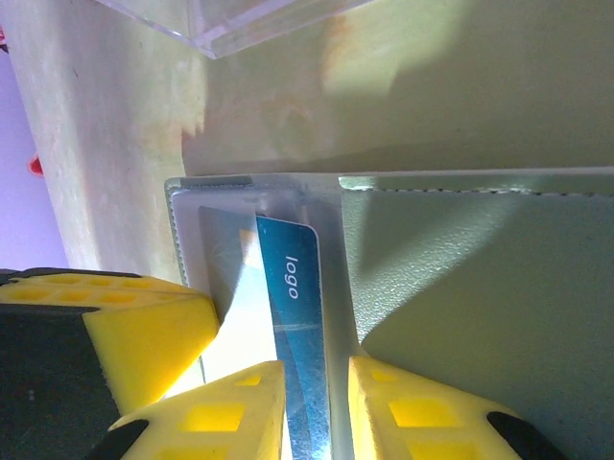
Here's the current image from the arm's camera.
Lateral shift needed to align the end effector with the blue credit card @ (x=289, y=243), in centimeters? Return JSON. Count right as positive.
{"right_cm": -0.7}

If the hand keeps moving straight where it points, how far until the fingertips are level with the blue credit card, in centimeters? Return JSON.
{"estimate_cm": 1.4}

Is it an upward or downward move in the gripper's image to point at the blue credit card? Return JSON.
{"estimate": "up"}

